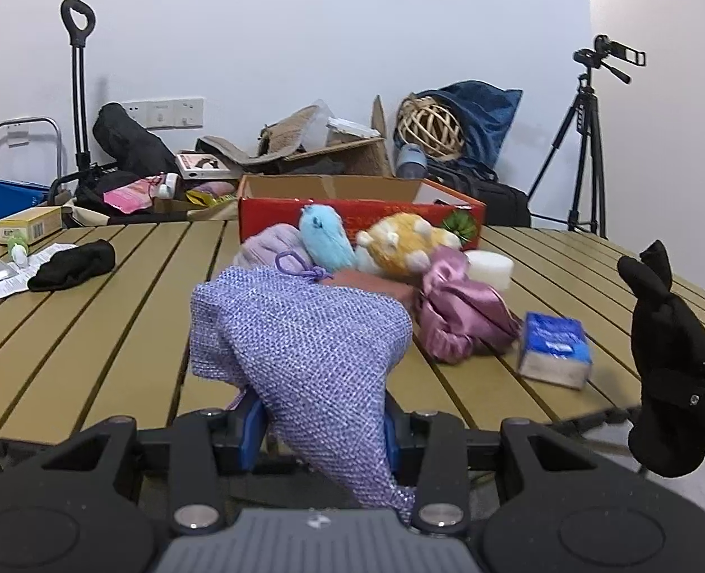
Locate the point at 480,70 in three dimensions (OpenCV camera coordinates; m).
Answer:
(0.443, -0.724, 1.231)

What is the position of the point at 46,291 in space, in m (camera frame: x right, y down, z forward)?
(-0.336, 0.004, 0.371)

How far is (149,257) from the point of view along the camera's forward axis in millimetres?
490

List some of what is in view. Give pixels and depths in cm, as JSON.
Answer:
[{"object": "red box", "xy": [363, 207], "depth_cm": 51.9}]

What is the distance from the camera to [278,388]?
120 millimetres

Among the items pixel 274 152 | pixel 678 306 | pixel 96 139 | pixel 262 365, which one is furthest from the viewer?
pixel 96 139

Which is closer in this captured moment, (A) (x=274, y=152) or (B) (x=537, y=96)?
(A) (x=274, y=152)

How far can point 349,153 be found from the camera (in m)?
0.865

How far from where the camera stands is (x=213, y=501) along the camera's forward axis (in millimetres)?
61

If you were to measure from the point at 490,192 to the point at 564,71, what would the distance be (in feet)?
2.668

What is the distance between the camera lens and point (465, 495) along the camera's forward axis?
6.5 centimetres

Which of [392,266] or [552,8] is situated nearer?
[392,266]

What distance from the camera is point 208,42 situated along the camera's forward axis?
1.035 m

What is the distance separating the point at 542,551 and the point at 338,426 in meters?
0.072

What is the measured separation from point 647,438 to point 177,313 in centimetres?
36.6

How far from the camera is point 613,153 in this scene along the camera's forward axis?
5.150ft

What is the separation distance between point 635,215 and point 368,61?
4.184 ft

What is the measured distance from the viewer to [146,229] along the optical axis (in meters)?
0.617
